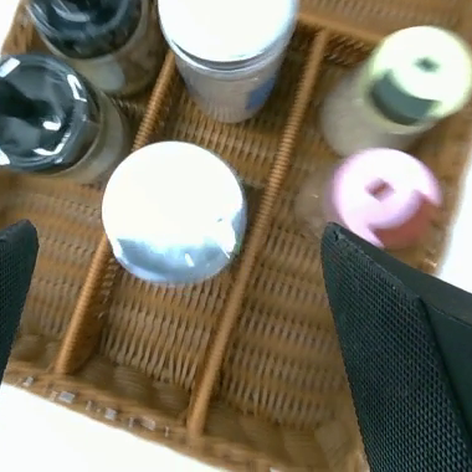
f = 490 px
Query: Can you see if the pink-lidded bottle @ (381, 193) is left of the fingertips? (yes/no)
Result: no
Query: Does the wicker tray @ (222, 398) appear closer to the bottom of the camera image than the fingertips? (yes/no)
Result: yes
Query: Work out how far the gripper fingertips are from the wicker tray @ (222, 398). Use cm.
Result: 22.8 centimeters
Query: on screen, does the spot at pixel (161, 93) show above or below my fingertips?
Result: above
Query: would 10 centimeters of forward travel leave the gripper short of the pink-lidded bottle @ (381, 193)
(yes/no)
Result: no
